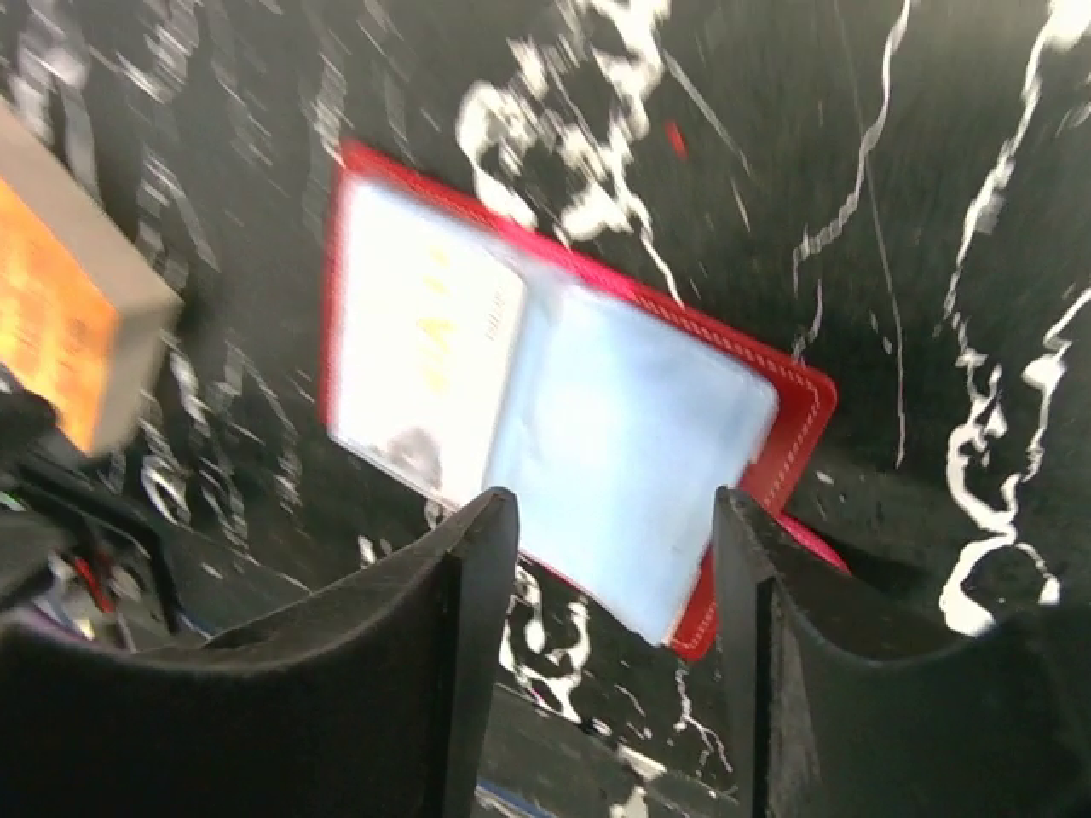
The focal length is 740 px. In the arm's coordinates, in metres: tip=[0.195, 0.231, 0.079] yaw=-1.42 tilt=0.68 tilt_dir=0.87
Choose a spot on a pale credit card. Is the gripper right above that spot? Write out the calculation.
Pale credit card: at (420, 350)
Where the gripper would land: (702, 425)
Error right in the picture ≈ -0.092 m
Error up in the picture ≈ 0.008 m
Picture right, in the arm's axes = (cos(yaw), sin(yaw)) = (cos(-1.42), sin(-1.42)) = (0.150, -0.989)
Picture up, in the arm's axes = (-sin(yaw), cos(yaw)) = (0.989, 0.150)
Move = error right * picture right + error up * picture up = -0.092 * (0.150, -0.989) + 0.008 * (0.989, 0.150) = (-0.006, 0.092) m
New position = tip + move = (0.195, 0.231) + (-0.006, 0.092) = (0.189, 0.323) m
Length of the move = sqrt((-0.006)^2 + 0.092^2) = 0.092 m
Lined up (within 0.02 m)? 0.092 >= 0.02, so no
